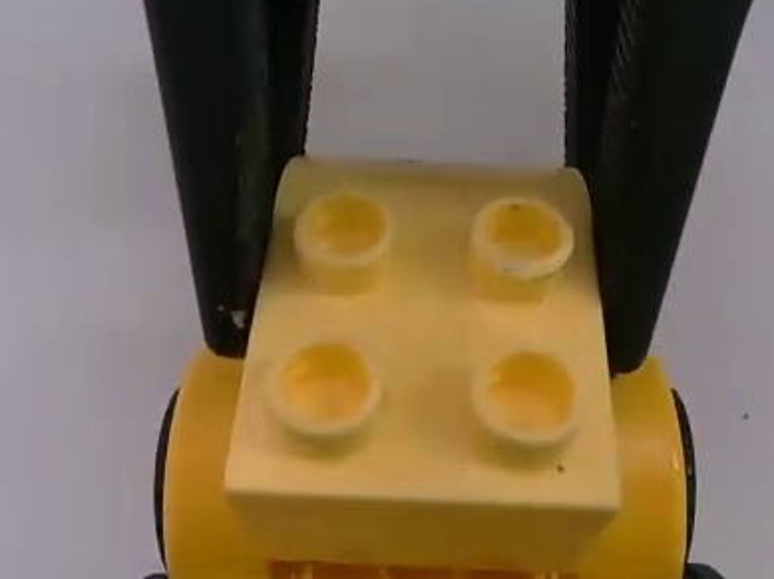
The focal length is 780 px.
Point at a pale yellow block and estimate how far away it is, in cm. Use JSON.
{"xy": [418, 373], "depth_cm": 7.0}
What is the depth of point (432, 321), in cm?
7.3
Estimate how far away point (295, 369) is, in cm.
6.8
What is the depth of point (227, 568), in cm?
7.9
